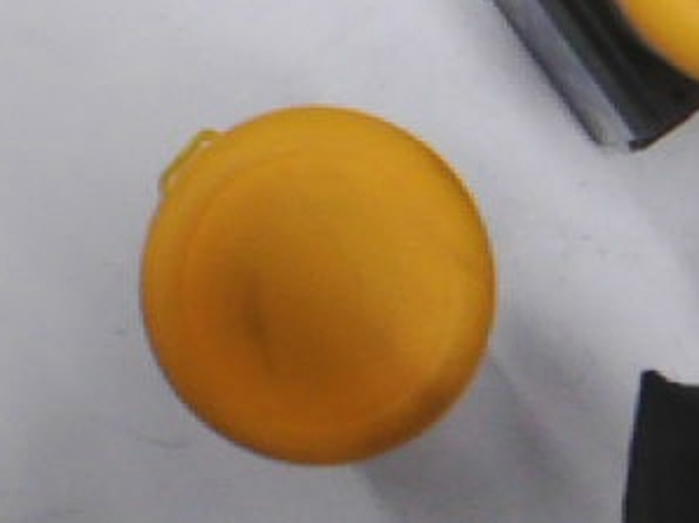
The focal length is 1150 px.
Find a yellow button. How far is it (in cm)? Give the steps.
Position in the image: (315, 259)
Endpoints: (317, 109), (317, 463)
Apparent size = 463 - 109 = 354 px
Real size: about 3.8 cm
Distance from the camera = focal length * real size / apparent size = 1150 * 3.8 / 354 = 12.3 cm
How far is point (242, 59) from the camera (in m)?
0.199
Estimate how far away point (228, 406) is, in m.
0.124
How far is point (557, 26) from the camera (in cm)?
17.1
